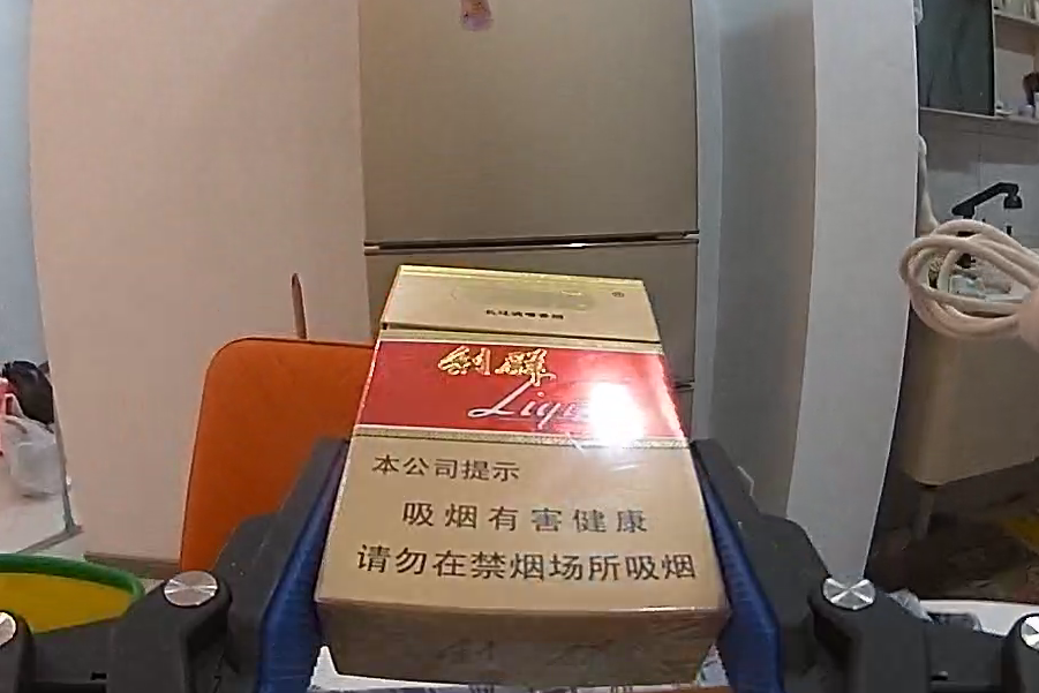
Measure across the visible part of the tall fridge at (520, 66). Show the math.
Actual span ~ 51.1 cm
Opposite edges: (360, 70), (694, 63)
Span in the image = sqrt((694 - 360)**2 + (70 - 63)**2) = 334 px
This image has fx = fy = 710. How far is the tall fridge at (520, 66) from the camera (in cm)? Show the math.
Depth = focal length * actual span / span in the image = 710 * 51.1 / 334 = 108.6 cm
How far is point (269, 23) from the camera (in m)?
1.450
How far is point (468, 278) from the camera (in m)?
0.148
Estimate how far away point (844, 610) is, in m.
0.070
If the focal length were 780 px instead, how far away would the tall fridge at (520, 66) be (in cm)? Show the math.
Depth = focal length * actual span / span in the image = 780 * 51.1 / 334 = 119.3 cm
